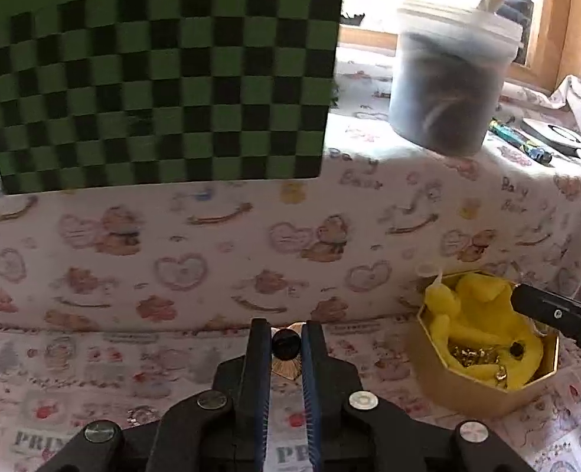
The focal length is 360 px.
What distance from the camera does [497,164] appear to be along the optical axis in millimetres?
231

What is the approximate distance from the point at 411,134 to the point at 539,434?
9.59 inches

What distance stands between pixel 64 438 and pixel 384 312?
0.261 meters

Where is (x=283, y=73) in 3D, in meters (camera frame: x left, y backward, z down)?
(0.003, -0.144, -0.069)

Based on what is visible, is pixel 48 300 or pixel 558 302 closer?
pixel 558 302

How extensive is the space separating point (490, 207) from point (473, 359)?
0.114 m

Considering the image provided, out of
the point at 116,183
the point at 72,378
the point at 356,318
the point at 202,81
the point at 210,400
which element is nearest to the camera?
the point at 210,400

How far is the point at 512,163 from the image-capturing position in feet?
0.772

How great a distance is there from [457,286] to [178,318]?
8.83 inches

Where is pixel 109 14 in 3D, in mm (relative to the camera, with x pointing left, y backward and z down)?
(71, -112, -89)

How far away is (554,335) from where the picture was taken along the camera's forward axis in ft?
0.737

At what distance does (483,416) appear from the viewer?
0.679ft

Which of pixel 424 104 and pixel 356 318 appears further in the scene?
pixel 356 318

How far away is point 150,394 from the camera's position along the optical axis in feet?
0.704

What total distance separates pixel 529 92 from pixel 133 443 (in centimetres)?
44.6

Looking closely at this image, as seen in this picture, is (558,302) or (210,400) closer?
(210,400)

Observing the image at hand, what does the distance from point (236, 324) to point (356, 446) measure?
0.691 feet

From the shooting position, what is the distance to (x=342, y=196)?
217mm

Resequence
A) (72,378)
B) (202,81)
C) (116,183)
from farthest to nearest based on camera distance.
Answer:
(72,378) > (116,183) > (202,81)

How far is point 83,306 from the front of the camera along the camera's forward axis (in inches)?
9.07

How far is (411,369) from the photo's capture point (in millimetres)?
253

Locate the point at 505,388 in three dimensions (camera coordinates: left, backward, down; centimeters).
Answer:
(-15.1, -20.6, 10.6)

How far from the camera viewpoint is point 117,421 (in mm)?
192
